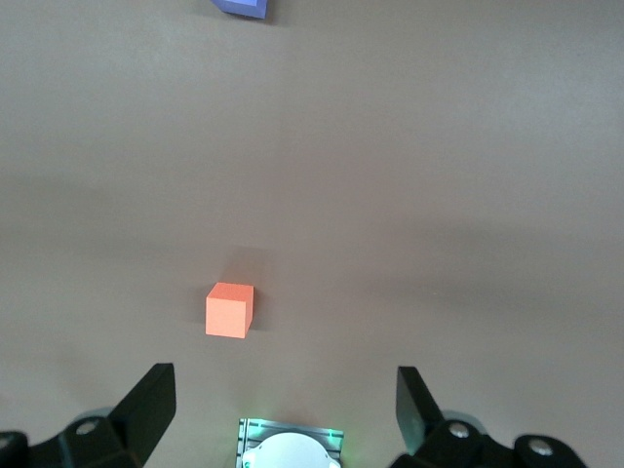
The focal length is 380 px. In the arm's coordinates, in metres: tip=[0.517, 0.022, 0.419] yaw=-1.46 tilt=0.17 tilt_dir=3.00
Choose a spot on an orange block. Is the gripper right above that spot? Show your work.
Orange block: at (228, 301)
Spot straight below the gripper: (316, 197)
Gap right in the picture: about -0.131 m
Gap up in the picture: about -0.146 m
Picture right, in the arm's axes = (cos(yaw), sin(yaw)) = (cos(-1.46), sin(-1.46)) = (0.111, -0.994)
Picture up, in the arm's axes = (-sin(yaw), cos(yaw)) = (0.994, 0.111)
Move = gap right * picture right + gap up * picture up = -0.131 * (0.111, -0.994) + (-0.146) * (0.994, 0.111) = (-0.160, 0.114) m
Target = tip + move = (0.517, 0.022) + (-0.160, 0.114) = (0.357, 0.136) m
Distance to move = sqrt((-0.160)^2 + 0.114^2) = 0.196 m
Lined up (within 0.02 m)? 0.196 >= 0.02, so no
